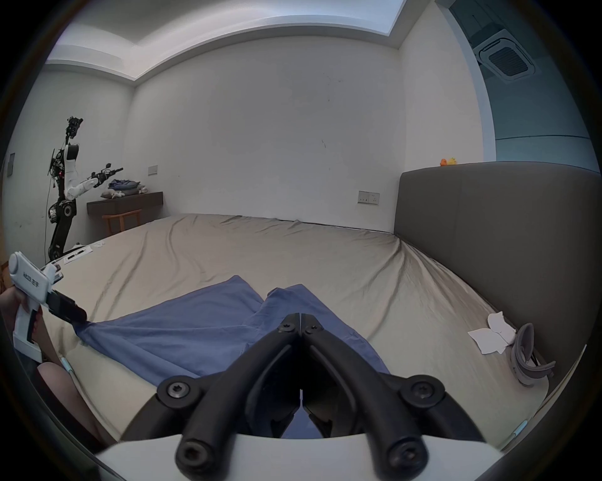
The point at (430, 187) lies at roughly 82.0cm from the camera.
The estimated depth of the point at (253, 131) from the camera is 125.7cm.
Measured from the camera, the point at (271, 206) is 143.3cm away.
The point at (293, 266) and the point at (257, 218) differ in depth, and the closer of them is the point at (293, 266).
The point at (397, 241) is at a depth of 107.5cm.
